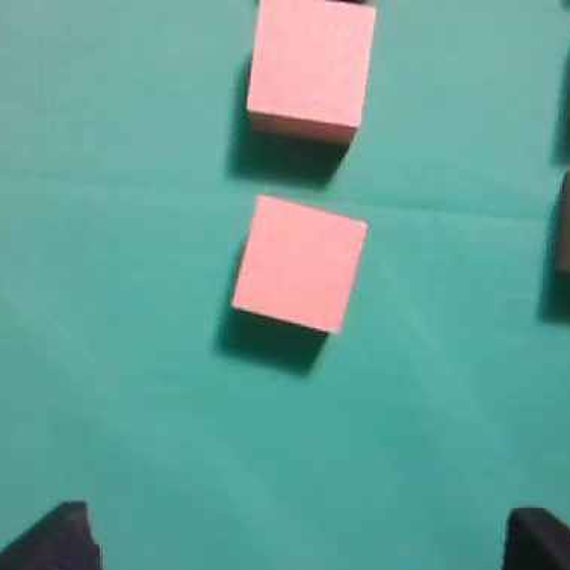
> Tell me the width of the pink cube located at (298, 265) in the real world. Tell me briefly.
Roughly 2.9 cm.
> distance from camera to the pink cube located at (298, 265)? Tell me briefly.
The camera is 19.5 cm from the pink cube located at (298, 265).
